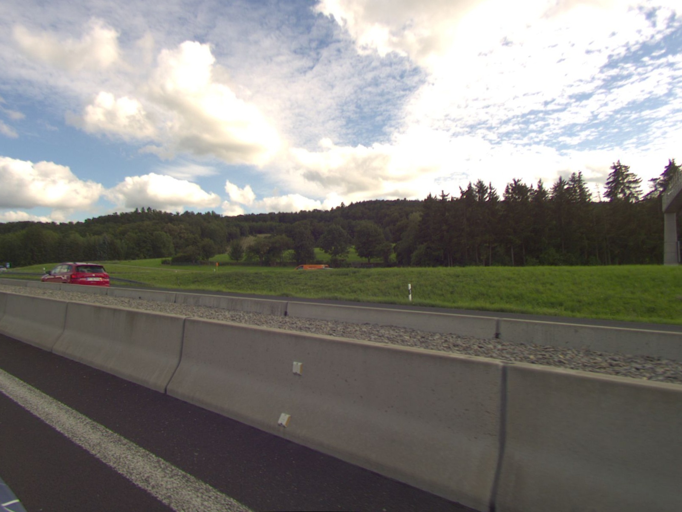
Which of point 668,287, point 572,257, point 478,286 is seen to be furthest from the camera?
point 572,257

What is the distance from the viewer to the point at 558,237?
7569 centimetres

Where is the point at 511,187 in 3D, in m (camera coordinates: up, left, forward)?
(11.89, -30.36, 78.44)

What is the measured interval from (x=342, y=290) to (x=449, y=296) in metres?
7.19

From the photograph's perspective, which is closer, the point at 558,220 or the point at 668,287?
the point at 668,287

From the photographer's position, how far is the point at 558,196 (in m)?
76.3

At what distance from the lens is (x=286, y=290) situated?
30071 mm

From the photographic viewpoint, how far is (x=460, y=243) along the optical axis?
7254cm

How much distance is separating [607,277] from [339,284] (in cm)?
1513

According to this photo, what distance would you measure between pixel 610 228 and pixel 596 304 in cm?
6818

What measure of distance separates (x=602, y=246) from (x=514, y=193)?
1612cm

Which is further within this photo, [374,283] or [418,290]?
[374,283]

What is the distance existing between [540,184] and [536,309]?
2648 inches

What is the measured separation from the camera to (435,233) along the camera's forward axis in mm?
76096

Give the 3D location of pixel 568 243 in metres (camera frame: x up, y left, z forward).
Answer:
(2.00, -38.49, 75.01)

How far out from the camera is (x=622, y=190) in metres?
76.9

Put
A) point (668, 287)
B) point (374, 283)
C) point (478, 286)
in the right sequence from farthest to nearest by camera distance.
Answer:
1. point (374, 283)
2. point (478, 286)
3. point (668, 287)

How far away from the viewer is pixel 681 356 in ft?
13.6

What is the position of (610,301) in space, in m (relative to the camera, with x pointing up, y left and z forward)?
(-1.85, -11.38, 18.87)

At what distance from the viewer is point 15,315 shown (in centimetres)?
839

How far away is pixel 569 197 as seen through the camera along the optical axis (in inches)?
3065

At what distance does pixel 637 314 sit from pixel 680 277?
565cm

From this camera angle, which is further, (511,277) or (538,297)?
(511,277)
